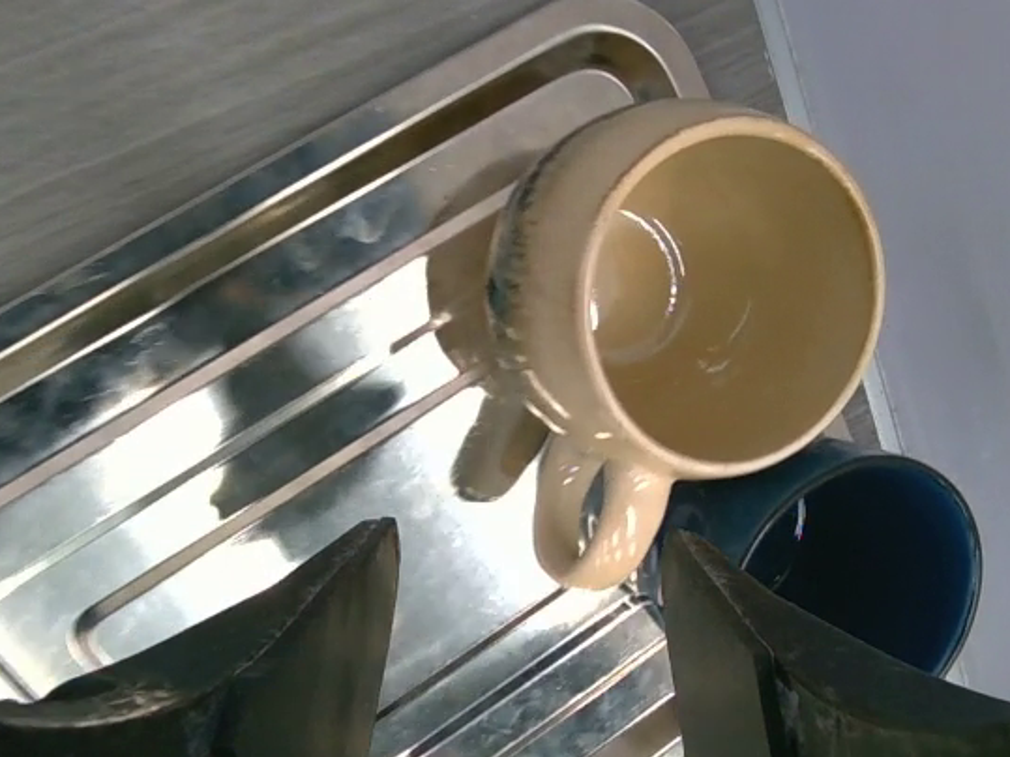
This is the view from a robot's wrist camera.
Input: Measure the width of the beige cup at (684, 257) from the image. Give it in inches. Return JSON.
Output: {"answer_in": 3.8}
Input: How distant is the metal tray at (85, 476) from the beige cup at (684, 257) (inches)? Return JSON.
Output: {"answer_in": 7.8}
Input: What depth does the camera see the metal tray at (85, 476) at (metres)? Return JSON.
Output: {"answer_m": 0.240}
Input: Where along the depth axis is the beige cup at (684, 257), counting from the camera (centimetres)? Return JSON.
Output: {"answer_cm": 26.2}
